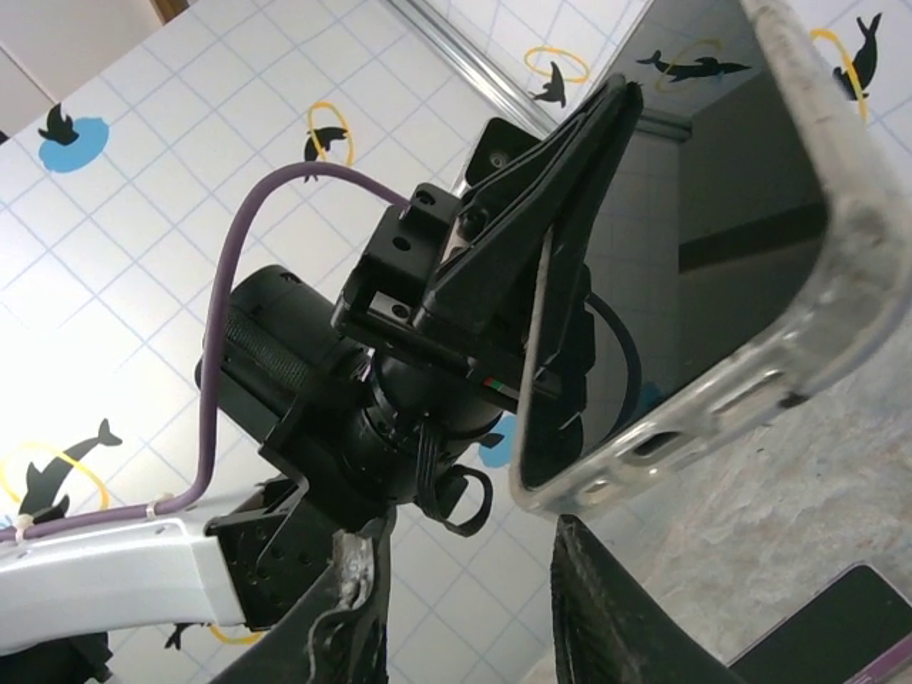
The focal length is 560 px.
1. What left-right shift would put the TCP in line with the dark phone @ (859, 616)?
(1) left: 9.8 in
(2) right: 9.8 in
2
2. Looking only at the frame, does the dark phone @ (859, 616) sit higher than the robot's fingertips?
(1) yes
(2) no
2
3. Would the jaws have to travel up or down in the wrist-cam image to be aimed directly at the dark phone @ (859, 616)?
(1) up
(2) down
2
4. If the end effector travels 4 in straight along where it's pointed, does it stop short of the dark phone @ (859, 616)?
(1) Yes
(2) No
1
